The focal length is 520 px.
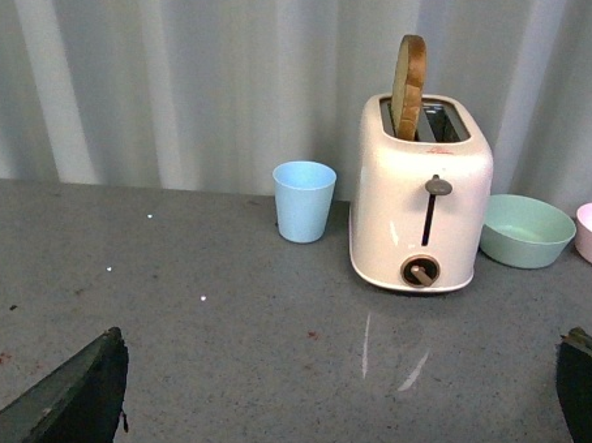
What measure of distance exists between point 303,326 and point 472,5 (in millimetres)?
440

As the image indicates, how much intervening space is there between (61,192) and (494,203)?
2.021ft

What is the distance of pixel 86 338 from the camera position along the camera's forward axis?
0.496 metres

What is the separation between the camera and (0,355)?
1.550 feet

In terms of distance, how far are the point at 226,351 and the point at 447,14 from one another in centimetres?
48.0

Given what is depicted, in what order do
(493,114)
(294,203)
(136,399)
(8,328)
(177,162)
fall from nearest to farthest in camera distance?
(136,399) < (8,328) < (294,203) < (493,114) < (177,162)

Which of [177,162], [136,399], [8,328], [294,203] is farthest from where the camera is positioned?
[177,162]

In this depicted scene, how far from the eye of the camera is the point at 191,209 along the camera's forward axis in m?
0.728

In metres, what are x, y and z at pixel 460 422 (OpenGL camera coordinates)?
(0.135, -0.165, -0.420)

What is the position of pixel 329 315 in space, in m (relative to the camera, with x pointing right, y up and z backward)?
(0.034, -0.097, -0.534)

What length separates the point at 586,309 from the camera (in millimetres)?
557

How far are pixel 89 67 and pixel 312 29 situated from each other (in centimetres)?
30.5

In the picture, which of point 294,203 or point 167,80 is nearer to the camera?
point 294,203

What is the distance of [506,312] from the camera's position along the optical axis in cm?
54.8

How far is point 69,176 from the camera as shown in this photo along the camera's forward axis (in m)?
0.785

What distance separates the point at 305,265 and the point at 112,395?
0.525 metres

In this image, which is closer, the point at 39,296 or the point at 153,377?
the point at 153,377

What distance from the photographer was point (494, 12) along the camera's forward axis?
63.3 centimetres

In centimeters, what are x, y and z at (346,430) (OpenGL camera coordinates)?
(4.0, -16.7, -41.0)

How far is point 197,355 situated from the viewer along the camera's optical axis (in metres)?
0.480

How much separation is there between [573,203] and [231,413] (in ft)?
1.809

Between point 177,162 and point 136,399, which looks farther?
point 177,162

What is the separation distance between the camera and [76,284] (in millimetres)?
570
